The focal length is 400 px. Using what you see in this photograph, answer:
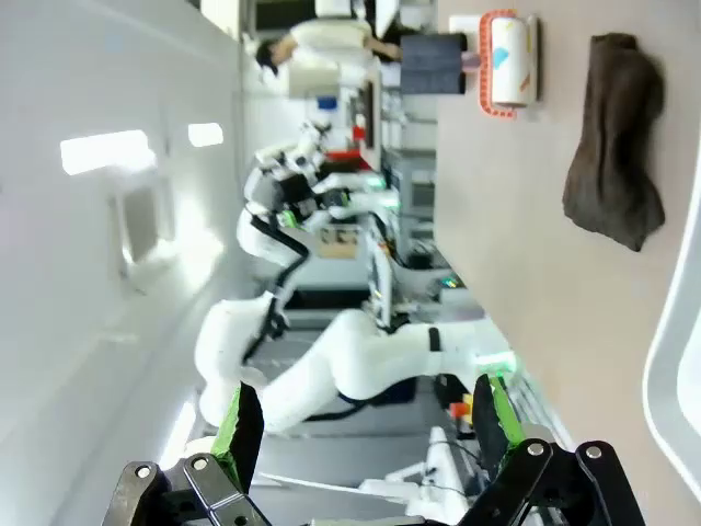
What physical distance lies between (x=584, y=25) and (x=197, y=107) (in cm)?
423.5

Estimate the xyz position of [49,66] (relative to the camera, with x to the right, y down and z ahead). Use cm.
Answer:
(-162.5, -110.5, 151.0)

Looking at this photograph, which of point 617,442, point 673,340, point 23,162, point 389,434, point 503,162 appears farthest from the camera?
point 389,434

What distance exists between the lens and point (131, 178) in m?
2.568

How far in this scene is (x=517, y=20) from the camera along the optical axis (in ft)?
1.206

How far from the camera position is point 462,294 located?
240.0 centimetres

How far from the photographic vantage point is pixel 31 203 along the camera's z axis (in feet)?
4.978

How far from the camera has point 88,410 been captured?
187.7cm

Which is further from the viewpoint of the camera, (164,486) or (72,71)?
(72,71)

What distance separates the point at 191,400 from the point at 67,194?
2.271m

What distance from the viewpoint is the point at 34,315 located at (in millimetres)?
1528

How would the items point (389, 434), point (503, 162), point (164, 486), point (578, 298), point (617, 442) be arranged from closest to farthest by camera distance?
point (164, 486), point (617, 442), point (578, 298), point (503, 162), point (389, 434)

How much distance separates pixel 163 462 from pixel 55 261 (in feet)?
6.005

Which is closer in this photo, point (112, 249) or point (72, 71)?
point (72, 71)

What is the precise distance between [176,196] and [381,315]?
2.168 meters

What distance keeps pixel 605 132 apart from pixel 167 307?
3.377 metres

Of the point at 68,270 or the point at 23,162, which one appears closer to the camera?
the point at 23,162

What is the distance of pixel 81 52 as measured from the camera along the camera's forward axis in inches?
69.65

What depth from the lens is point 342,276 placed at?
562.8 cm

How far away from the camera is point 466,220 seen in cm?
71.9

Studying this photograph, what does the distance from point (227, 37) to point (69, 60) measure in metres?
3.481

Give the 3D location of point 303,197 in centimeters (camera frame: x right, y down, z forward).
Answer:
(-8.5, -13.3, 72.3)

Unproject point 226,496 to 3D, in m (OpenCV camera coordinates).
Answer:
(-0.031, 0.057, 0.086)
